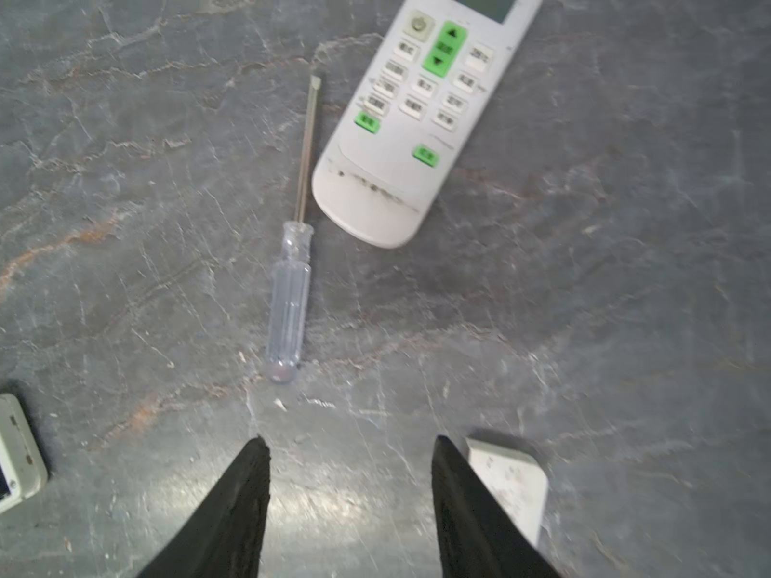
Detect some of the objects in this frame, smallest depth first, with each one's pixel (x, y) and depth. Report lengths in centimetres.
white remote control: [428, 83], 14.7 cm
clear handle screwdriver: [292, 272], 16.4 cm

